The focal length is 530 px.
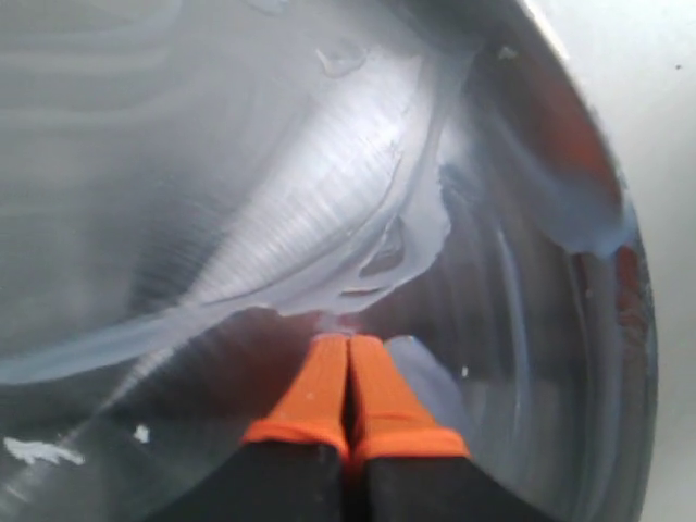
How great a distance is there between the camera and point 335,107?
12.1 centimetres

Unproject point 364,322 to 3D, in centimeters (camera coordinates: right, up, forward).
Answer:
(0.4, -2.0, 12.7)

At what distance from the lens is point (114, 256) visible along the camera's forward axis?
110mm

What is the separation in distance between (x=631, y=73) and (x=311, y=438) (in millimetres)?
128

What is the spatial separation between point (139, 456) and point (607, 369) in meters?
0.115

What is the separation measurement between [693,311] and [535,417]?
57 mm

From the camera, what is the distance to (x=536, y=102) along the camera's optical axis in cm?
12.9

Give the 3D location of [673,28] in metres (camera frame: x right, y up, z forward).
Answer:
(0.089, 0.057, 0.147)

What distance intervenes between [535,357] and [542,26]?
0.084m

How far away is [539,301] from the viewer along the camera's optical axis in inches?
5.43

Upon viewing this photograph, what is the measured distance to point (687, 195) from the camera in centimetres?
15.1

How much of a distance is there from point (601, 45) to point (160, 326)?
12.9 centimetres

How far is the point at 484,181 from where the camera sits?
132 millimetres

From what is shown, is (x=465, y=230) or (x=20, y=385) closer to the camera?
(x=20, y=385)

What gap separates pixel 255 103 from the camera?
0.116 m

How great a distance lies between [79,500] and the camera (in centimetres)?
11.2

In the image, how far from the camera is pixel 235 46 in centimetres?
11.4

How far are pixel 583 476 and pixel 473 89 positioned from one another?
0.343ft

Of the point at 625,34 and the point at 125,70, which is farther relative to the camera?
the point at 625,34

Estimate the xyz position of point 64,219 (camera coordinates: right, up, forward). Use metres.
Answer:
(-0.056, 0.003, 0.107)

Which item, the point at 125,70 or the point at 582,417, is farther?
the point at 582,417
